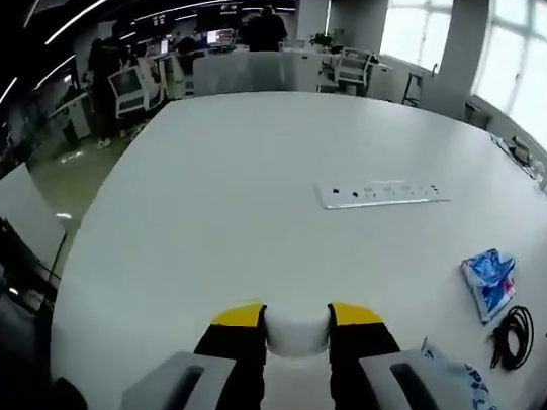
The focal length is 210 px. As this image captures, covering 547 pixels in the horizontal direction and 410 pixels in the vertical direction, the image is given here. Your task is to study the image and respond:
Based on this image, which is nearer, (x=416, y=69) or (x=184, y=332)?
(x=184, y=332)

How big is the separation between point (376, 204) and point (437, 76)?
316.0 cm

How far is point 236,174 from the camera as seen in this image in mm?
365

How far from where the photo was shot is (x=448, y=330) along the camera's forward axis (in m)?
0.161

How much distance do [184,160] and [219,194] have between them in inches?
5.61

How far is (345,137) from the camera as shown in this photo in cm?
46.7

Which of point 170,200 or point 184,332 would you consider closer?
point 184,332

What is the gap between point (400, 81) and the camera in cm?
254.4

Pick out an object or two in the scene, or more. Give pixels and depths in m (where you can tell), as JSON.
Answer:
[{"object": "water bottle", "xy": [296, 374]}, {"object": "white power strip", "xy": [380, 193], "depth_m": 0.333}]

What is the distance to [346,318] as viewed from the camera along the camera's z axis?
8.1cm

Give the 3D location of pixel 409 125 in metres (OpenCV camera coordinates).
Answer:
(0.451, -0.275, 0.578)

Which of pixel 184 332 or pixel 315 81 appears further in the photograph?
pixel 315 81

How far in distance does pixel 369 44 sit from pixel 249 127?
15.075 feet

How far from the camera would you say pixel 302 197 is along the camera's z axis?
12.77 inches

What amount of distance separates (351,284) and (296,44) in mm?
4434

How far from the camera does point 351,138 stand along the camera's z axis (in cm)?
46.8

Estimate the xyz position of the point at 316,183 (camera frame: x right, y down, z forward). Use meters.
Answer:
(0.072, -0.036, 0.348)

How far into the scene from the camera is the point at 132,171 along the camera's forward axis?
38.6cm
